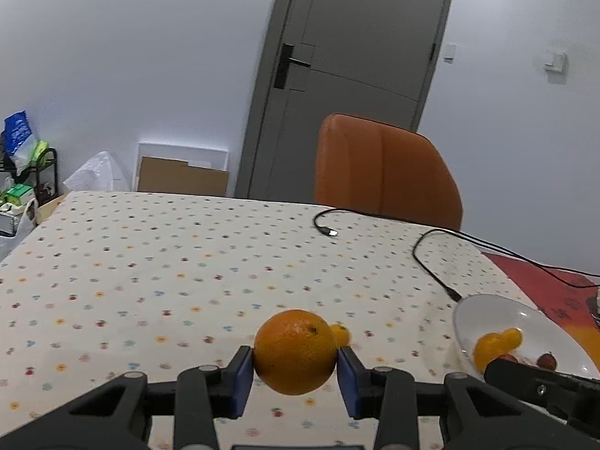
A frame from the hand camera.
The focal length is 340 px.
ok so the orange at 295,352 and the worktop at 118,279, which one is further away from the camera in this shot worktop
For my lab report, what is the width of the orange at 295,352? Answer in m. 0.037
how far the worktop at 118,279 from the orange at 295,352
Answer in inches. 8.8
